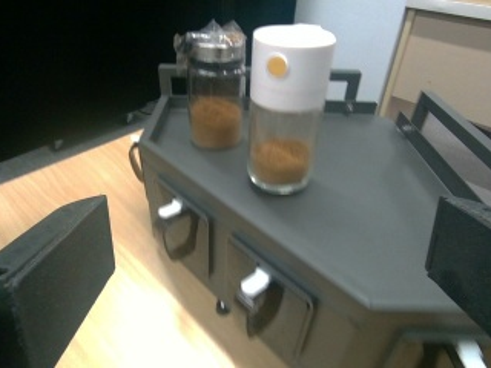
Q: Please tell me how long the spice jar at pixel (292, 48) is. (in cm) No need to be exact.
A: I make the spice jar at pixel (292, 48) about 14 centimetres.
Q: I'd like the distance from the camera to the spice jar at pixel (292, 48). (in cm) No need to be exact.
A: 23 centimetres.
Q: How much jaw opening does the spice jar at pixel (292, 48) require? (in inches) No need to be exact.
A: Looks like 2 inches.
